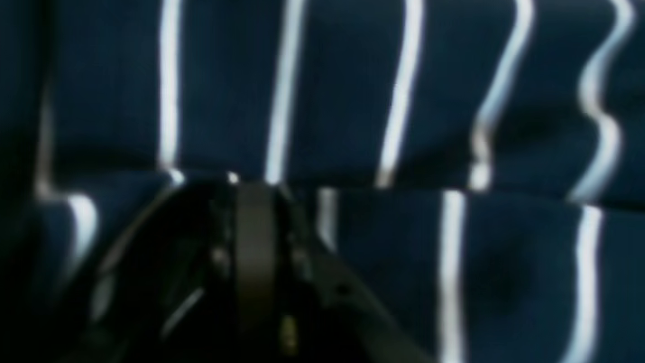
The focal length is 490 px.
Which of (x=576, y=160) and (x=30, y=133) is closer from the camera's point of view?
(x=30, y=133)

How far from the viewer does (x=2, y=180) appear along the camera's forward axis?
0.098 meters

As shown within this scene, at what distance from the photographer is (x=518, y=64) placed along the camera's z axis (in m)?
0.146

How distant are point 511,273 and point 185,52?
101 millimetres

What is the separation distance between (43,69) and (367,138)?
7.7cm

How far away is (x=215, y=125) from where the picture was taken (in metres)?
0.116

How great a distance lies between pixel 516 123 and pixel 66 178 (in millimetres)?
117

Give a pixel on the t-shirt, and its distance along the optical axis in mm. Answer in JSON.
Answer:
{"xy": [474, 136], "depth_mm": 139}

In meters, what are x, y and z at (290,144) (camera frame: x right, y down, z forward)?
(-0.008, -0.009, 0.122)

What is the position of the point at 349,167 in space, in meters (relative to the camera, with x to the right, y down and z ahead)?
(0.006, -0.003, 0.128)

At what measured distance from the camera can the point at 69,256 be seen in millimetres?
99

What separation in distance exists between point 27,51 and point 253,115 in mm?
51

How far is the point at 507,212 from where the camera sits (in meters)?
0.140

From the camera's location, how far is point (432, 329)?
13.1cm

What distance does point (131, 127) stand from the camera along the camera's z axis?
10.7cm

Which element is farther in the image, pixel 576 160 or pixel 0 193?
pixel 576 160

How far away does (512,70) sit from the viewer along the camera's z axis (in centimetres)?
14.5
